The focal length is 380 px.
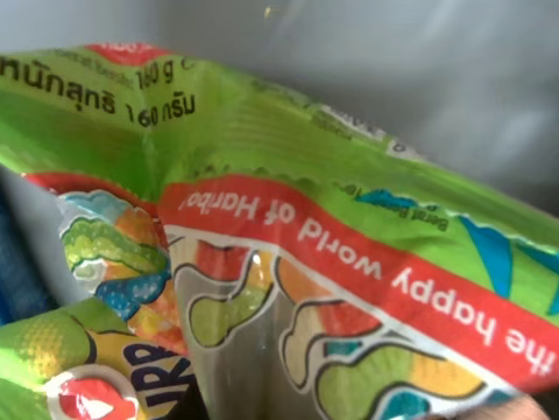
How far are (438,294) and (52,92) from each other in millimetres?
113

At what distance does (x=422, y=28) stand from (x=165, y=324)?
0.131m

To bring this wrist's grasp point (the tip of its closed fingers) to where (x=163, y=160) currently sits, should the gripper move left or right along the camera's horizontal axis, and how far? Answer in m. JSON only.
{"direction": "left", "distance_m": 0.032}

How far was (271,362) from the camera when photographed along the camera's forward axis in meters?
0.075

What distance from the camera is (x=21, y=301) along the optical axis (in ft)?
0.540

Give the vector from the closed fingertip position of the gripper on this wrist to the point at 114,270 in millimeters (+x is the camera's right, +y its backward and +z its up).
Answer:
(-51, -27, 14)

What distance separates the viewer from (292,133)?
10.9 cm

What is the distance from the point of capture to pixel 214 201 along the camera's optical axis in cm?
9.7

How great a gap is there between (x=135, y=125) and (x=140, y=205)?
0.024 metres

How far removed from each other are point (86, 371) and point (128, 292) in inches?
1.00

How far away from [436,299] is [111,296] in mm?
97

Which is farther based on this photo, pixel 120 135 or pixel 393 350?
pixel 120 135

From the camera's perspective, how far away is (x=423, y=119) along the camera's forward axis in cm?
14.6

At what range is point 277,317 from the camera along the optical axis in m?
0.079

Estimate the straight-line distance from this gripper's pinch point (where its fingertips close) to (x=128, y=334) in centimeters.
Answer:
5.0

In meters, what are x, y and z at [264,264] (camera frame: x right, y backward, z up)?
(-0.003, -0.086, -0.012)

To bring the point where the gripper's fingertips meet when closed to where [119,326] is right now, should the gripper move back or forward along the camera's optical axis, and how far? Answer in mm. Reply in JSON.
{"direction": "forward", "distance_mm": 23}

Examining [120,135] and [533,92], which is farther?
[533,92]

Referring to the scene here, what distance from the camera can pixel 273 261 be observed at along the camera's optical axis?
0.282 feet

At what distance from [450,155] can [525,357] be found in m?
0.098

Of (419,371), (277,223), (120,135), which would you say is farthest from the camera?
(120,135)

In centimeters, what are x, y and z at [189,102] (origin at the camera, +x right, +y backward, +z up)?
(-2.7, -11.1, 3.2)

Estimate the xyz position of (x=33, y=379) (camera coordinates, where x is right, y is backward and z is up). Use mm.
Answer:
(-76, -113, -52)

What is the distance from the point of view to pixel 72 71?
0.107 metres

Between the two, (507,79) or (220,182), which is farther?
(507,79)

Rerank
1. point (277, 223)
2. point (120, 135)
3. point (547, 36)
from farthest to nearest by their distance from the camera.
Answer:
point (547, 36)
point (120, 135)
point (277, 223)

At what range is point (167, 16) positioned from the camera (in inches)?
4.76
